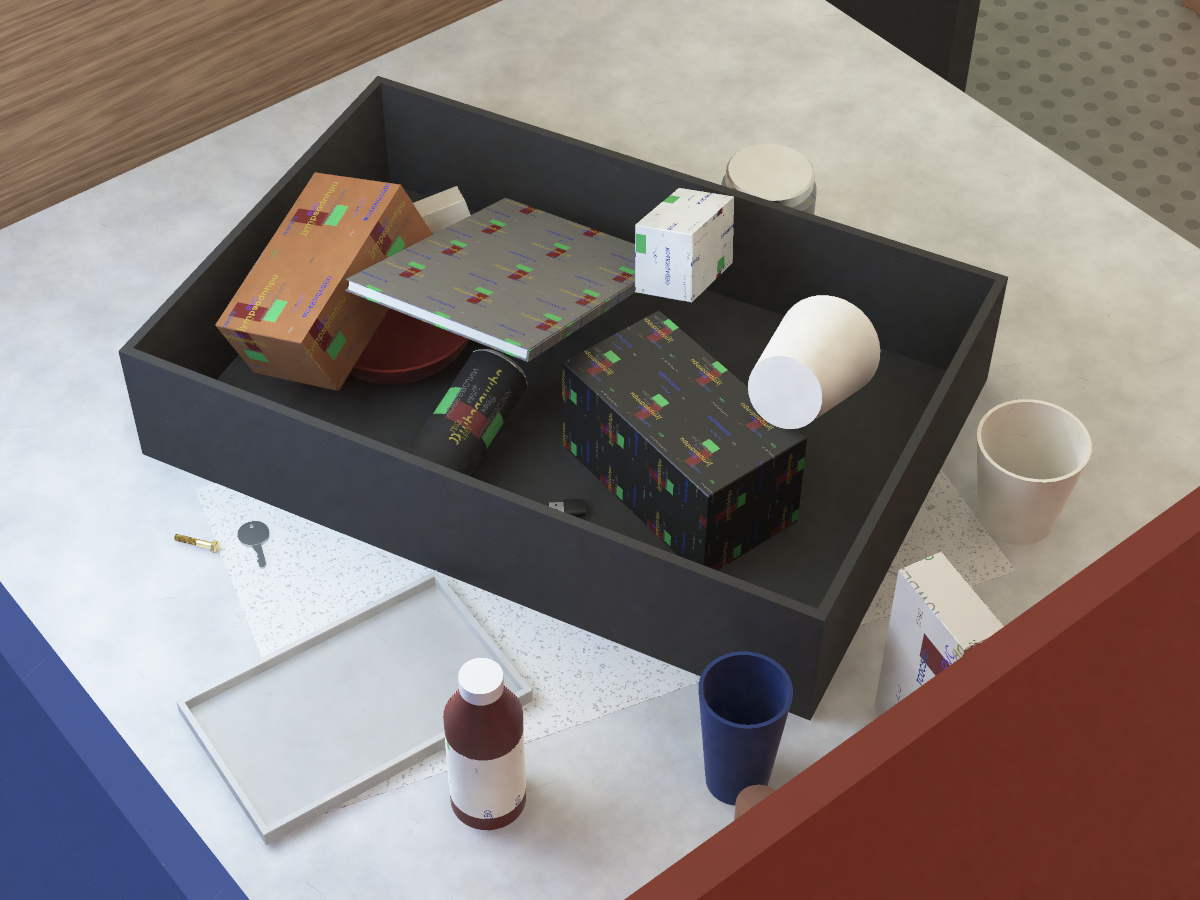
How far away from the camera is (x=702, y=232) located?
5.443ft

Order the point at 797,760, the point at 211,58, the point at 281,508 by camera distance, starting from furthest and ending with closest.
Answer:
1. the point at 211,58
2. the point at 281,508
3. the point at 797,760

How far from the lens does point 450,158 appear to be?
6.124 feet

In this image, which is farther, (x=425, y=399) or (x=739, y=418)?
(x=425, y=399)

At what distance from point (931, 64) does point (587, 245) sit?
1067 mm

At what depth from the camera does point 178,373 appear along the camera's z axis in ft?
5.213

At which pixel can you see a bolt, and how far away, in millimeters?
(198, 542), 1619 millimeters

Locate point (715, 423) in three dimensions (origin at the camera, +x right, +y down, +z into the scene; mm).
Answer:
(90, -21, 1580)

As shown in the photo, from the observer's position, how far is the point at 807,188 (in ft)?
5.852

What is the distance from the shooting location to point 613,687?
1533 millimetres

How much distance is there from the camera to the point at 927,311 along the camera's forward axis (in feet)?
5.660

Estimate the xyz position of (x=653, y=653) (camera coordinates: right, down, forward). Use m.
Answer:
(0.041, 0.155, 1.549)

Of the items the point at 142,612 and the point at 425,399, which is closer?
the point at 142,612

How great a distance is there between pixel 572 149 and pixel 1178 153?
1.541 m

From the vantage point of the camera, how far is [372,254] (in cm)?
165.2

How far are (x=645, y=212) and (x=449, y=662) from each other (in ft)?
1.562

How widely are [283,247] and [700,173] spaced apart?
0.458 metres

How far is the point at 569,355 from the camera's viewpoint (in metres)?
1.771

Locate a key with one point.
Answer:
(254,539)
